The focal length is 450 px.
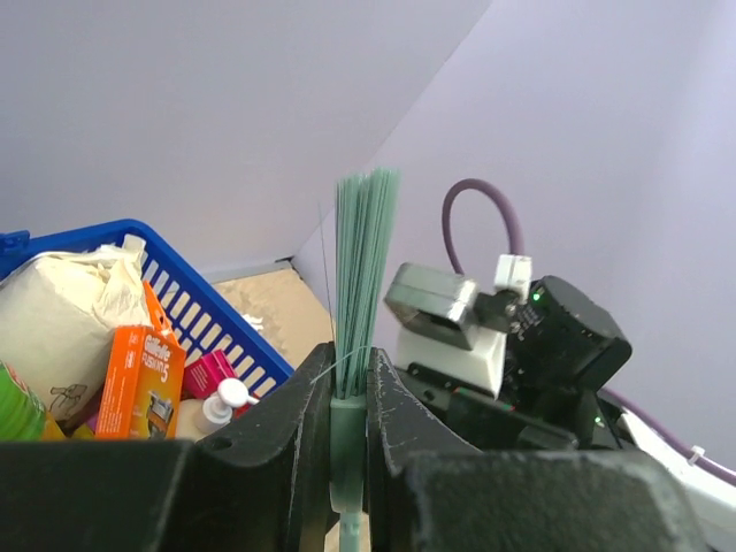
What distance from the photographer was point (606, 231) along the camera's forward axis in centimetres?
72.2

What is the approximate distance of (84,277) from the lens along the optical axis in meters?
0.374

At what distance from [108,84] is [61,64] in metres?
0.043

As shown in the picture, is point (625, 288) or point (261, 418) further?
point (625, 288)

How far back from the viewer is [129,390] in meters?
0.348

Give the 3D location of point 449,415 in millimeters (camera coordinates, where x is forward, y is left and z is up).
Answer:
(227, -37, -69)

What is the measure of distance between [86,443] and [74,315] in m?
0.384

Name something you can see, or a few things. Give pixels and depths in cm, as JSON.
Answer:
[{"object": "mint-green brush", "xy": [366, 253], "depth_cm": 11.8}]

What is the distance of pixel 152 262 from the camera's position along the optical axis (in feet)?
1.608

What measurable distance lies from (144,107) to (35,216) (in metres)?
0.166

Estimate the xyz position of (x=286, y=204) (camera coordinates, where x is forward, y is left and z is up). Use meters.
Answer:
(0.822, 0.162, 0.138)

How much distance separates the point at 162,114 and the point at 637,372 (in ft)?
2.569

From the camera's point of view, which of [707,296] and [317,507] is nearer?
[317,507]

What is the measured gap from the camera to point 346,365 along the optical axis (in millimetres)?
125

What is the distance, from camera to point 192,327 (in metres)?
0.492

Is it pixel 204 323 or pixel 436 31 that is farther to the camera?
pixel 436 31

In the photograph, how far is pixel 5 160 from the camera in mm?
402

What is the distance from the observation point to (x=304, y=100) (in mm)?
625
